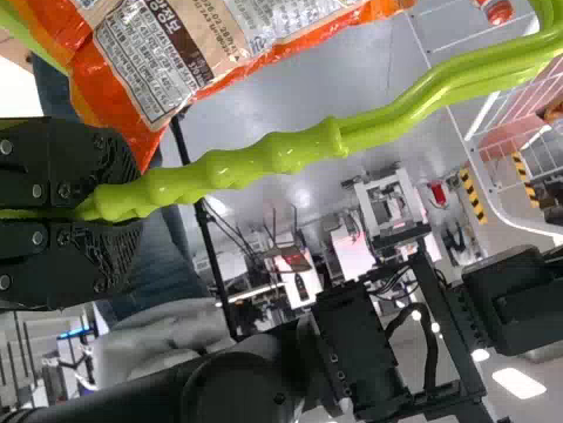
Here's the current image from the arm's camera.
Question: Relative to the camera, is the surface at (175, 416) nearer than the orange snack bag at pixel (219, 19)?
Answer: no

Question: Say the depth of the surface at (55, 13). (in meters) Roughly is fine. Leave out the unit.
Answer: 0.20

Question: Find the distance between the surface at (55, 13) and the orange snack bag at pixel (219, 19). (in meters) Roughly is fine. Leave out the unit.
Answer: 0.07

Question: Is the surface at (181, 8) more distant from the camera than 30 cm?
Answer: no

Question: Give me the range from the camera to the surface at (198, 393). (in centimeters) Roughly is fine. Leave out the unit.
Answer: 29

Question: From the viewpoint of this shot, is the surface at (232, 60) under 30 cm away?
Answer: yes

